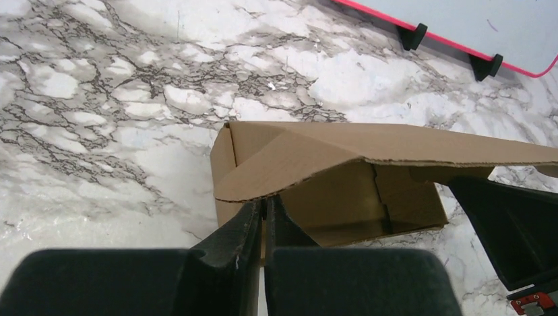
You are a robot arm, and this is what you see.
measured depth of the grey-veined white marble table at 92,98: 21.8 centimetres
point 193,306 vs point 99,26 nearer camera: point 193,306
point 122,91 distance to camera: 22.8 centimetres
distance the grey-veined white marble table at 92,98 to point 530,248: 31.2 centimetres
sensor-to-point 505,135 distance: 42.8 centimetres
distance between point 122,91 and point 193,306: 23.3 centimetres
far object point 85,62 vs point 416,15: point 416,15
point 530,248 range from camera: 17.4 centimetres
